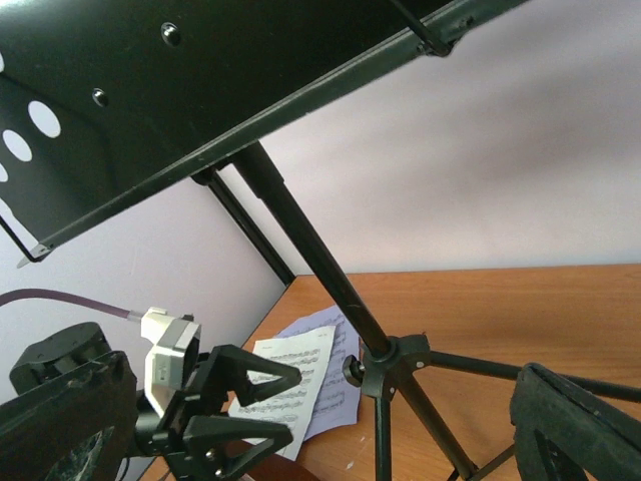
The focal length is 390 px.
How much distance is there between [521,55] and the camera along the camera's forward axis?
448mm

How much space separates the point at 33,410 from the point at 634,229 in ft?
2.097

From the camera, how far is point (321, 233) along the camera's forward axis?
2.898 feet

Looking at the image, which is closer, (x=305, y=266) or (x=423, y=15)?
(x=423, y=15)

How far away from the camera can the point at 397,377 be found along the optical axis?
319mm

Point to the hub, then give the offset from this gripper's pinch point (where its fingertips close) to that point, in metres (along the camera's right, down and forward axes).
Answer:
(395, 362), offset (0.059, 0.068, 0.222)

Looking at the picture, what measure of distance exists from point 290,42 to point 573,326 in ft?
1.722

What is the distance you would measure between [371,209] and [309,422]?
0.385 m

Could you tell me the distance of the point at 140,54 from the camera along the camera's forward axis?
0.188m

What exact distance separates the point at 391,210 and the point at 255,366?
1.424ft

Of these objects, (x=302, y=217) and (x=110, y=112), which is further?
(x=302, y=217)

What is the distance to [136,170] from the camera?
23.5cm

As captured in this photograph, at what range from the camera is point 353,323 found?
308mm

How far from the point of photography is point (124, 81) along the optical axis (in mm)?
200

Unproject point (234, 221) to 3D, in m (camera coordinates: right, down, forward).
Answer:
(-0.220, -0.043, 1.013)

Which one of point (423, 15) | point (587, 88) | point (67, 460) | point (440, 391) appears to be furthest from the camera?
point (440, 391)

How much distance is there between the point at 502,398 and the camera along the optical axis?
0.482m

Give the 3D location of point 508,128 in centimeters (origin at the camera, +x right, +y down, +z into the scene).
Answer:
(24.6, -14.4, 51.0)
